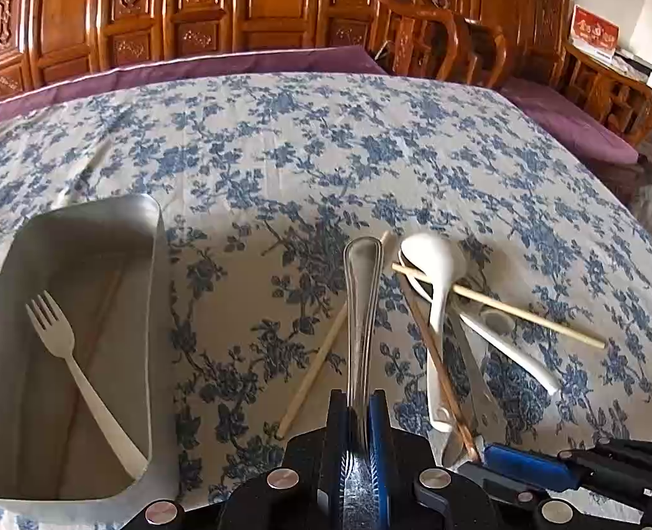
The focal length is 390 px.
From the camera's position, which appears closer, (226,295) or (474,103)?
(226,295)

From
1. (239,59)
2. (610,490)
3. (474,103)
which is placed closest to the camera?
(610,490)

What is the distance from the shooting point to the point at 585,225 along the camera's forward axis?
0.389m

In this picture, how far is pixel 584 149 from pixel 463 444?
1.014 m

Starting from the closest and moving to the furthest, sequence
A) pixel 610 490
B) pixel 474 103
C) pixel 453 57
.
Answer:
1. pixel 610 490
2. pixel 474 103
3. pixel 453 57

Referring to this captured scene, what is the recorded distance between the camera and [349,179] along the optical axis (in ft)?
1.270

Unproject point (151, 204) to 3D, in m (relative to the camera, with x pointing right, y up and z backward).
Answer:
(-0.122, 0.045, -0.255)

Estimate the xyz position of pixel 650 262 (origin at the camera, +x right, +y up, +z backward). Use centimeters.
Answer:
(39.5, 1.4, -36.2)

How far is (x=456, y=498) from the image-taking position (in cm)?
6.6

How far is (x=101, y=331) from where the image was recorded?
237 mm

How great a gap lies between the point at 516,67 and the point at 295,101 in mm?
1197

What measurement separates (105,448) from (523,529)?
216 mm

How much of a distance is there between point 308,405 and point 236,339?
2.55 inches

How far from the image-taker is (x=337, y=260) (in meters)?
0.304

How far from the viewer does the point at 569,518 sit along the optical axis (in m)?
0.053

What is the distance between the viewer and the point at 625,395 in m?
0.231

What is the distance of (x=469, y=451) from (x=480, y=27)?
93.0 cm

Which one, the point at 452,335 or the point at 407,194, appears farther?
the point at 407,194

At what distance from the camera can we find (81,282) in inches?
10.33

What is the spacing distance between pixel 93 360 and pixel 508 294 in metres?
0.314

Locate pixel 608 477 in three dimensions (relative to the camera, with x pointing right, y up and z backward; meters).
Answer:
(0.141, -0.104, -0.137)

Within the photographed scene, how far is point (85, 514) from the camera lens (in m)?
0.129

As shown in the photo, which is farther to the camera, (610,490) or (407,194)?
(407,194)
